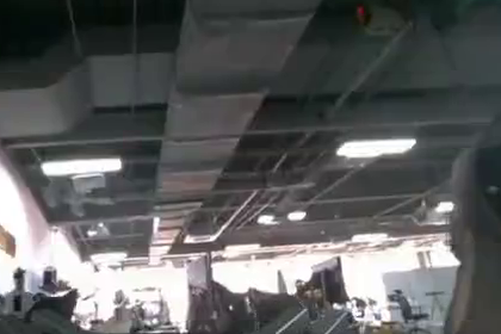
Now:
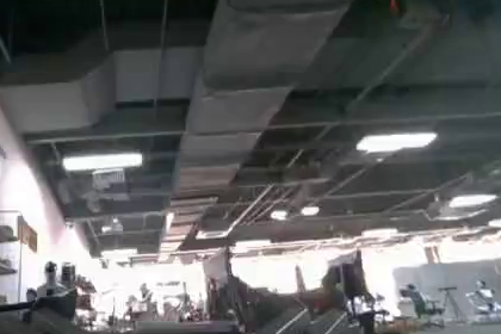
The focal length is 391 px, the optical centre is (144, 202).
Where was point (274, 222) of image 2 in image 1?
[262, 226]
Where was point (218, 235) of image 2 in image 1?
[207, 239]
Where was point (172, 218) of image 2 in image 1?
[158, 223]
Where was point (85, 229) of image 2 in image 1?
[73, 233]
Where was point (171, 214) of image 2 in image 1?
[157, 218]
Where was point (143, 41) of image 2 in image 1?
[115, 46]
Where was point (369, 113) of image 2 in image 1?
[347, 120]
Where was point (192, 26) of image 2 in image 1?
[164, 33]
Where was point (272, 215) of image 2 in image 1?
[259, 219]
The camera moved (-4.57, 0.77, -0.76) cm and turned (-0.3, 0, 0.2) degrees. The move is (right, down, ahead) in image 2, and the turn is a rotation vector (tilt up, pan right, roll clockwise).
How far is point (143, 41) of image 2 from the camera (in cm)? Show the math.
Match in image 1: (115, 46)
Lens distortion: small
Corrected for the turn = (115, 46) rotated by (0.3, 0, -0.2) degrees = (114, 44)
Disparity in x = 114 - 143 = -29 px
Pixels from centre = 114 - 144 = -30 px
Depth = (focal length × move right - pixels from centre × move ahead) / disparity = (391 × (-4.57) - (-30) × (-0.76)) / (-29) = (-1786.87 - 22.8) / (-29) = -1809.67 / (-29) = 62.4 cm
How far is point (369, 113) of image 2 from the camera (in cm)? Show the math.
Match in image 1: (347, 120)
Lens distortion: small
Corrected for the turn = (347, 120) rotated by (0.3, 0, -0.2) degrees = (347, 117)
Disparity in x = 347 - 369 = -22 px
Pixels from centre = 347 - 144 = 203 px
Depth = (focal length × move right - pixels from centre × move ahead) / disparity = (391 × (-4.57) - 203 × (-0.76)) / (-22) = (-1786.87 - (-154.28)) / (-22) = -1632.59 / (-22) = 74.2 cm
